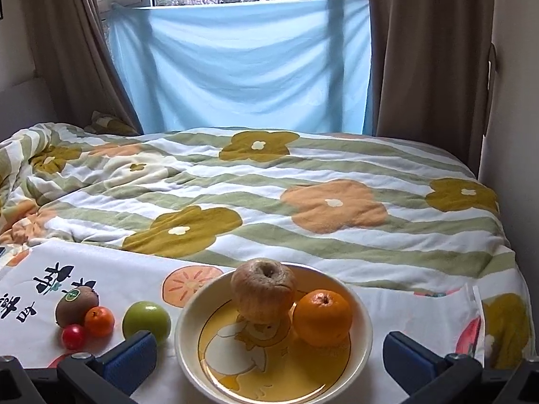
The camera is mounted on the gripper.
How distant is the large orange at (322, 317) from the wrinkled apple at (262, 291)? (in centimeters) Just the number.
6
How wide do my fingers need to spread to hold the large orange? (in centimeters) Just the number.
6
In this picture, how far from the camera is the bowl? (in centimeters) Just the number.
34
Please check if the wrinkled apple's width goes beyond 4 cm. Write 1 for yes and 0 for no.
1
